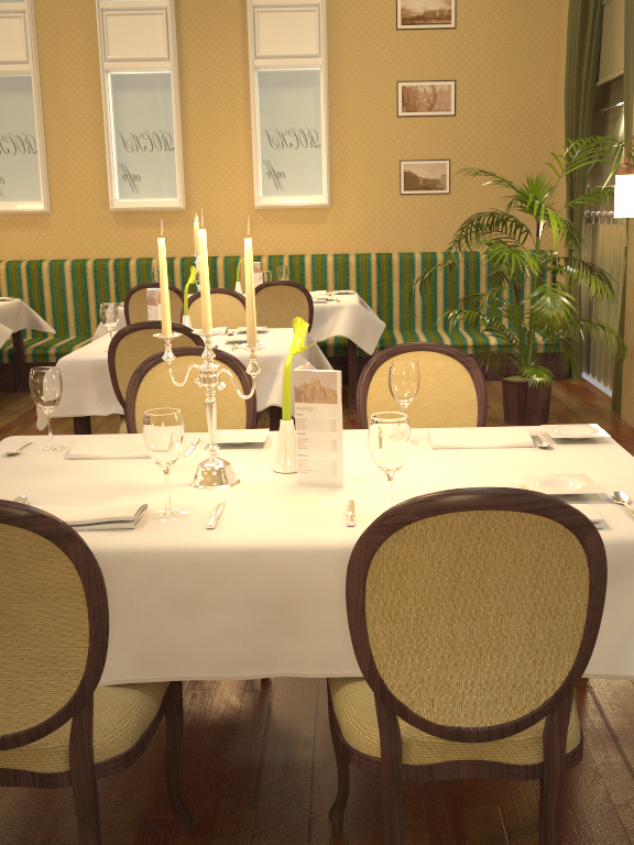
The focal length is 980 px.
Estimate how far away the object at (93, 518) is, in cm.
207.1
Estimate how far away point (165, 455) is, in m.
2.027
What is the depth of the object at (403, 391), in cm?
268.0
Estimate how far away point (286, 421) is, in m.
2.407
